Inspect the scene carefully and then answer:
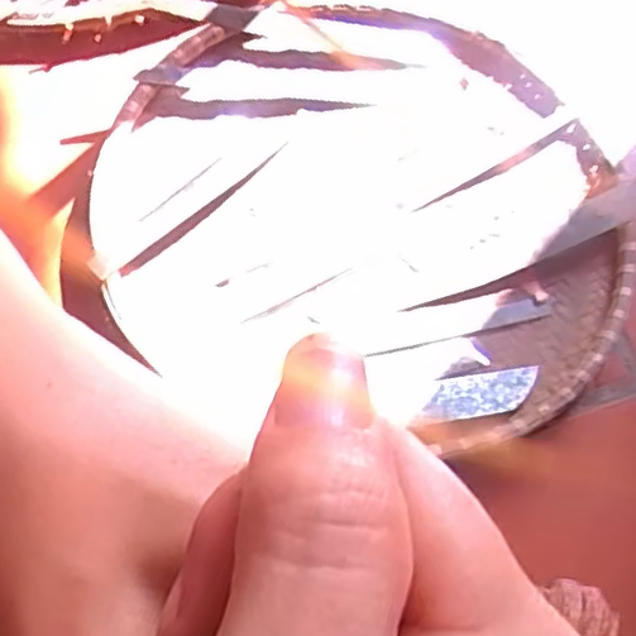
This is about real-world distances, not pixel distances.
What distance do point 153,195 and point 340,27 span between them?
0.18m

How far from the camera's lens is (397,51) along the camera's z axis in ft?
1.87

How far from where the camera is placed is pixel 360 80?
1.843 feet

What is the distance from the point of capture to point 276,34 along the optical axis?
55.6 cm

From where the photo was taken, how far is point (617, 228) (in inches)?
20.41

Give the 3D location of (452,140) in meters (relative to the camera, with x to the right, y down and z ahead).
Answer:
(0.091, -0.120, 0.549)

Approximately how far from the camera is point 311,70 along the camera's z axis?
56.4 centimetres

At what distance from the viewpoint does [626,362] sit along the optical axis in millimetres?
497

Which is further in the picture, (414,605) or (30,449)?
(30,449)

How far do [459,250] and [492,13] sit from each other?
0.35m

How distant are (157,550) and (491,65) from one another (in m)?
0.50

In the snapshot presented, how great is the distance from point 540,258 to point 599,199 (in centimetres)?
5.9

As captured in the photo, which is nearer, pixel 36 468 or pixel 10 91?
pixel 36 468

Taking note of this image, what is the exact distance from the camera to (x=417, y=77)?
0.56m

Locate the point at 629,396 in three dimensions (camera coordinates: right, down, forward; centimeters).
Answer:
(18.6, 4.7, 48.9)

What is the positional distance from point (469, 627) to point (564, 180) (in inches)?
18.96

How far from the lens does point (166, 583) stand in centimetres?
14.3

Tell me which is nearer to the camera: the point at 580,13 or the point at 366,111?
the point at 366,111

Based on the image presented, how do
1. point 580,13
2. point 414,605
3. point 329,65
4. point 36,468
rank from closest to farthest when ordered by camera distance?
point 414,605 < point 36,468 < point 329,65 < point 580,13

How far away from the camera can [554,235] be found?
511mm

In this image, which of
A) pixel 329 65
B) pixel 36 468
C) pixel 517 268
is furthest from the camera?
pixel 329 65

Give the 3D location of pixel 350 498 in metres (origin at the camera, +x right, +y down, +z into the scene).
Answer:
(0.004, 0.021, 0.091)
